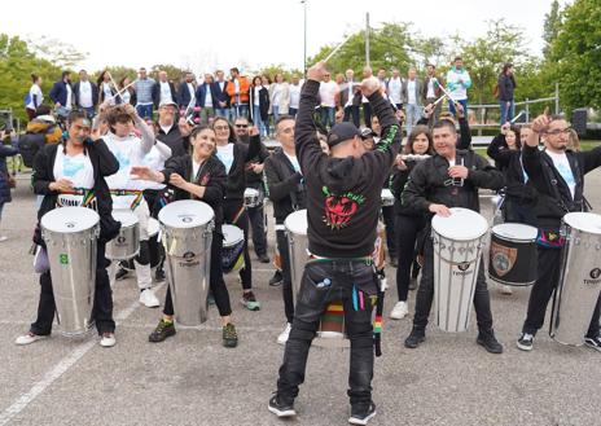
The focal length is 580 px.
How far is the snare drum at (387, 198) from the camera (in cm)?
643.0
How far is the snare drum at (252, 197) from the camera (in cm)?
664.8
